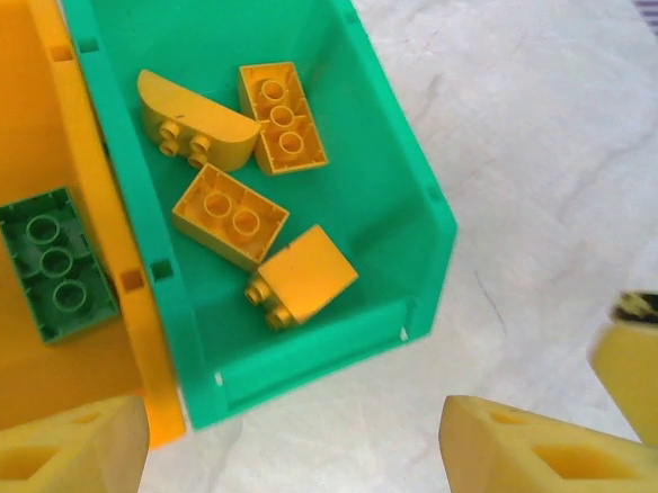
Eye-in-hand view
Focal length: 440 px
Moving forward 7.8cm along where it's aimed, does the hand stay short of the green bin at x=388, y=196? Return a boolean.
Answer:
True
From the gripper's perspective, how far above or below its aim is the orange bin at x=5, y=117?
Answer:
4cm up
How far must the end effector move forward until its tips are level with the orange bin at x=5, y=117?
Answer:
14cm
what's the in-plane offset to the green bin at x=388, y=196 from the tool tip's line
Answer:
4cm right, 1cm up
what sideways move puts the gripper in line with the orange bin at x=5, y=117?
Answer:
13cm left
